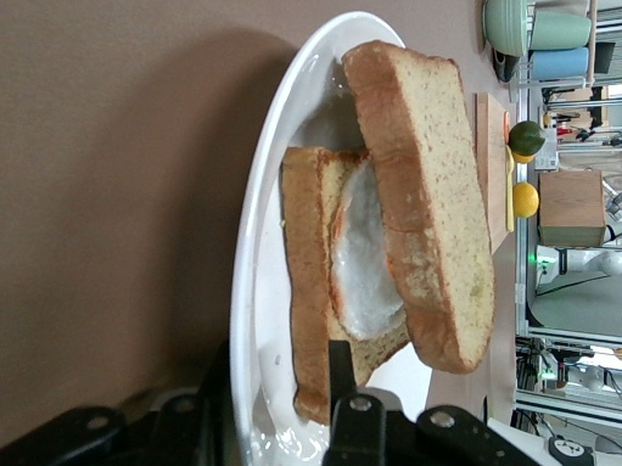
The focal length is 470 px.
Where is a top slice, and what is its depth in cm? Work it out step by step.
Location: (410, 104)
Endpoints: (396, 46), (470, 370)
Span in the image = √((470 − 396)² + (370 − 46)²) = 332 px
Actual span ≈ 13.1 cm
Distance from the camera = focal length × actual span ÷ span in the image = 470 × 13.1 ÷ 332 = 18.5 cm
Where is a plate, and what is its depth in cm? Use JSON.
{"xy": [313, 107], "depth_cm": 18.4}
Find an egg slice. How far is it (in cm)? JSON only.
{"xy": [366, 302], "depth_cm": 20.0}
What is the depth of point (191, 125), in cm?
14.8
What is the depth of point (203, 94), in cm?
15.3
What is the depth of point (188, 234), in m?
0.15
